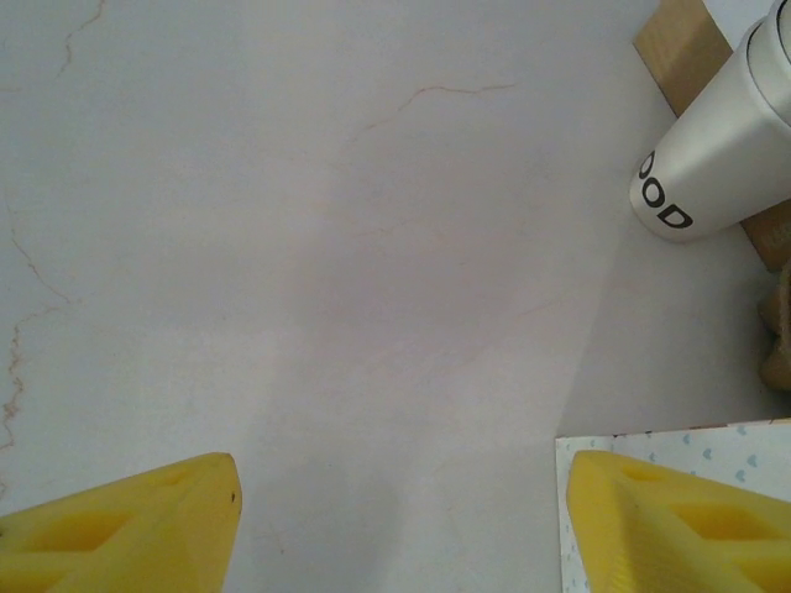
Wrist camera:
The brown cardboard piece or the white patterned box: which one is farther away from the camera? the brown cardboard piece
